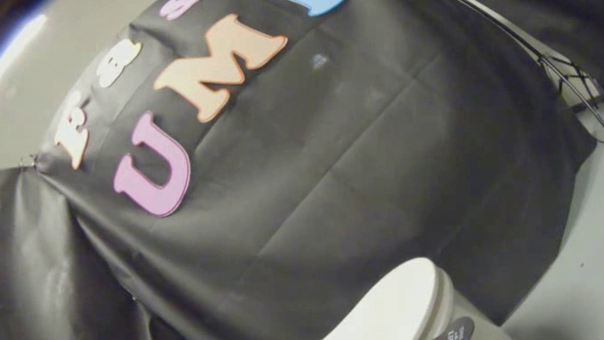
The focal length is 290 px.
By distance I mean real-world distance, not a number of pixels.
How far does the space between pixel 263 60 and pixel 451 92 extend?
48.8cm

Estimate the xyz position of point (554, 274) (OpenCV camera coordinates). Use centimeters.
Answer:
(50.5, 23.0, 38.5)

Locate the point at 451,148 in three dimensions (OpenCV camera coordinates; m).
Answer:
(0.322, -0.064, 0.578)

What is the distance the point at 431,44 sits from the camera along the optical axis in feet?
2.032

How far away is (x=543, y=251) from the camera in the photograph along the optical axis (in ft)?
1.587

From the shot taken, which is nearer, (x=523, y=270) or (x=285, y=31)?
(x=523, y=270)

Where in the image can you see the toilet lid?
(384, 330)

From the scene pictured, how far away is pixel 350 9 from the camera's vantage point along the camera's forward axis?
690mm

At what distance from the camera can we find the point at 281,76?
0.719m

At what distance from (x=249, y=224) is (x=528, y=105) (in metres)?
0.813

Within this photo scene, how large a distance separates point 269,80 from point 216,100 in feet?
0.517

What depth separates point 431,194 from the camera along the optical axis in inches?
22.91

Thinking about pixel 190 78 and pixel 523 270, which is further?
pixel 190 78

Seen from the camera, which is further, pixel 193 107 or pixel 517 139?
pixel 193 107

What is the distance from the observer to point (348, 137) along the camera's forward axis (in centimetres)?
65.0

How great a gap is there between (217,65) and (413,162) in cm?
63.0

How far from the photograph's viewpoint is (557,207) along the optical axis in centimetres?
50.9

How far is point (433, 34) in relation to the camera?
2.044 feet
